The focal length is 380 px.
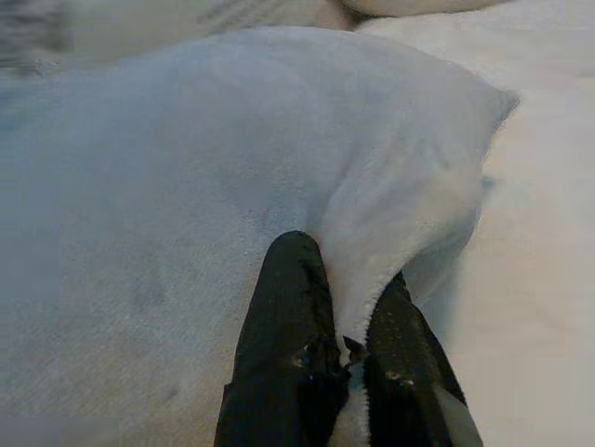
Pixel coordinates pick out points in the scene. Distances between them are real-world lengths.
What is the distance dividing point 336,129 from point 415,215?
52 mm

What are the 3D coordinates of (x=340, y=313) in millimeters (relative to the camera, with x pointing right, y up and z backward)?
(8, -16, -67)

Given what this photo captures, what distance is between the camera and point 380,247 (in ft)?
0.254

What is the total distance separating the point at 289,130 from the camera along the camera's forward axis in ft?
0.418

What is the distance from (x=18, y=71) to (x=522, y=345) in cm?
42.7

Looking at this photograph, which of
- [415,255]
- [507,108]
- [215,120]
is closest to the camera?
[415,255]

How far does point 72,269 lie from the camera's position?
0.101 metres

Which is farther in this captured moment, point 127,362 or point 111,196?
point 111,196

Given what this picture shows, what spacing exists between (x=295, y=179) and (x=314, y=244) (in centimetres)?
3.5

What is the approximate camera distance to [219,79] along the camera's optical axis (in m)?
0.145

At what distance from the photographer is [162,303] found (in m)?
0.095

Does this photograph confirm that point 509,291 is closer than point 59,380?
No

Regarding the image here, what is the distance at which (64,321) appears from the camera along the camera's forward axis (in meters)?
0.092

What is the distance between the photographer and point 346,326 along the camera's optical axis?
64 millimetres

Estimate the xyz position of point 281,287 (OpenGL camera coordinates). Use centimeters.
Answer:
(-0.3, -1.2, -7.1)

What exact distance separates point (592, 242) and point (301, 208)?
11.41 inches

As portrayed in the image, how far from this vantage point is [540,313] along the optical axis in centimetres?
25.1

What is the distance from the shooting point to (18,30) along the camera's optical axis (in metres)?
0.312

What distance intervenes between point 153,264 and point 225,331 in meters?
0.030

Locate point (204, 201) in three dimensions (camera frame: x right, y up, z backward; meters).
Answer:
(-0.027, 0.006, -0.114)

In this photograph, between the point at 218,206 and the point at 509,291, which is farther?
the point at 509,291

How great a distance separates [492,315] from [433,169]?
187 millimetres

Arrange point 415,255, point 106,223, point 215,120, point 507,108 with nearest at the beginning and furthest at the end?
point 415,255 → point 106,223 → point 215,120 → point 507,108
